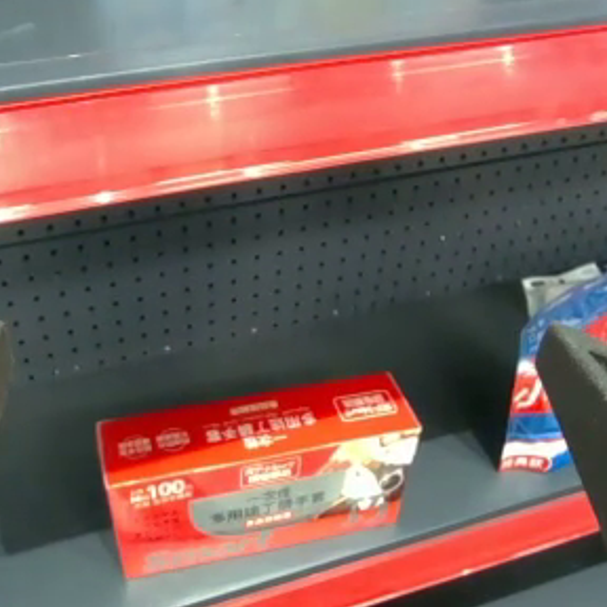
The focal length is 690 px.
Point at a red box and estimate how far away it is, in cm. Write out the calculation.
Pixel: (249, 475)
Edges: (108, 501), (413, 447)
Size in pixels = √((413 - 108)² + (501 - 447)²) = 310 px
Real size ≈ 23.5 cm
Distance from the camera = focal length × real size / size in pixels = 690 × 23.5 / 310 = 52.3 cm
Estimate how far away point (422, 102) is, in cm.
28.0
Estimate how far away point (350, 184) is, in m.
0.709
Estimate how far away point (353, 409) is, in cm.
53.2
